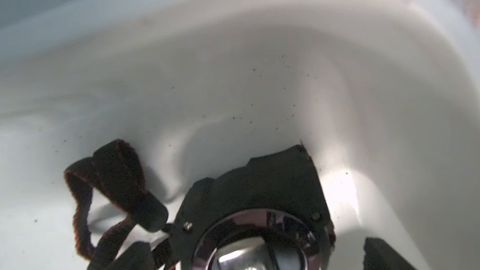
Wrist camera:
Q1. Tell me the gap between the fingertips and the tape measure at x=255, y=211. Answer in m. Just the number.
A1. 0.016

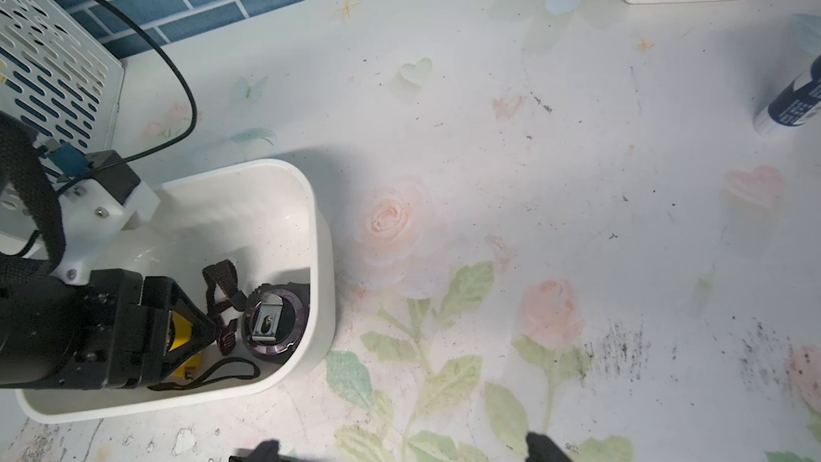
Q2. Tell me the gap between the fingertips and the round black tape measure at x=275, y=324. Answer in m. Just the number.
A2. 0.183

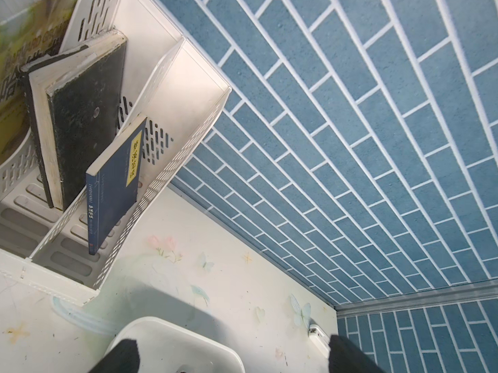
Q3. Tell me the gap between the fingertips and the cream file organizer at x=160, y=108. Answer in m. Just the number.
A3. 0.364

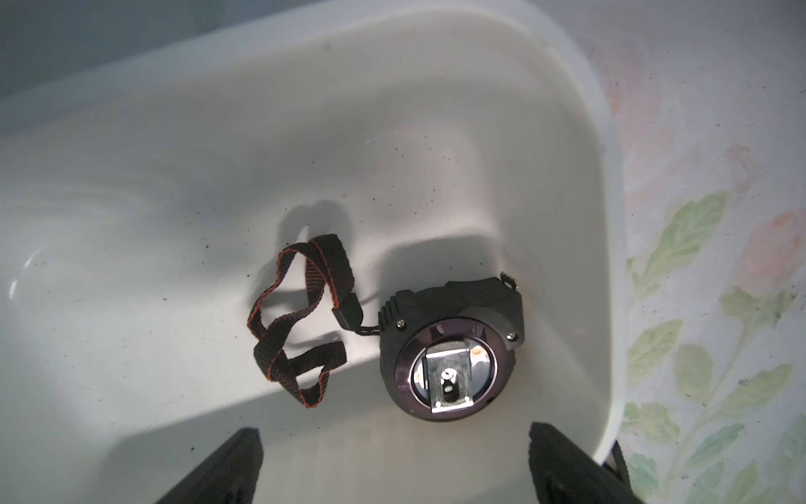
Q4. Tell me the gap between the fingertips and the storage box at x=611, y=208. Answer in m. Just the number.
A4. 0.090

